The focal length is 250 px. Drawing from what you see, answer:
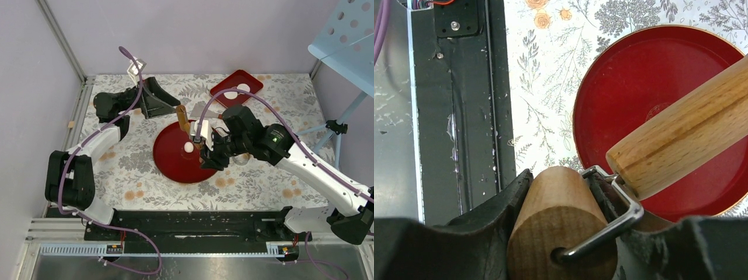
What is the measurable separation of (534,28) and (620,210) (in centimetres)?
39.4

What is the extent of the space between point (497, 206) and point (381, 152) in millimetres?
415

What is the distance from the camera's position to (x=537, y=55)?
0.413 meters

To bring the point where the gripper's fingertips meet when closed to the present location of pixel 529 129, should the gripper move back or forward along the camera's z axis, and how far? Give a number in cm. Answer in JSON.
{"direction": "forward", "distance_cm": 25.7}

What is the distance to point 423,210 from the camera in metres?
0.399

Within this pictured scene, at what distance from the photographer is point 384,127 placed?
40.7 centimetres

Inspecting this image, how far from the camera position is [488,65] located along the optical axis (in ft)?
1.354

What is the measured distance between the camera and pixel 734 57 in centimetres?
39.0

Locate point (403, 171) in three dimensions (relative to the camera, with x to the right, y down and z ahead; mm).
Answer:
(-252, 50, 402)

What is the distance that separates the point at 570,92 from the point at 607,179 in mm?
303

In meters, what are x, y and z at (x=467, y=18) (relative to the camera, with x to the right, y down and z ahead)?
(-0.153, -0.199, 0.411)

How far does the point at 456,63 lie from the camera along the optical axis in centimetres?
41.3

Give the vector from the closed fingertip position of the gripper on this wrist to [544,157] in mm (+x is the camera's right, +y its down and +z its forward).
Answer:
(-25, 8, 254)

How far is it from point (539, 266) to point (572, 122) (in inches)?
12.61

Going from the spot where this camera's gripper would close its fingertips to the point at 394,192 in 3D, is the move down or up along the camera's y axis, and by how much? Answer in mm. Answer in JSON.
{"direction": "down", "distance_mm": 64}

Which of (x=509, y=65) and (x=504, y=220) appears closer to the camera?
(x=504, y=220)

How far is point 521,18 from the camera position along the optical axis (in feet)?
1.369

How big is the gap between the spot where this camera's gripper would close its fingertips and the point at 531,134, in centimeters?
26.2

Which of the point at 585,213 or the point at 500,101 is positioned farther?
the point at 500,101

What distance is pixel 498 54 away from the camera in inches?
16.31

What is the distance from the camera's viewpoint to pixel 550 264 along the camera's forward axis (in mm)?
69

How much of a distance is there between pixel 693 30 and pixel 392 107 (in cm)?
49.4

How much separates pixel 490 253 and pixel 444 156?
14.99 inches

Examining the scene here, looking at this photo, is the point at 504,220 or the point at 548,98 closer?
the point at 504,220

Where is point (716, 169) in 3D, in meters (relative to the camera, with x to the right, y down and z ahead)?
(0.245, 0.046, 0.394)
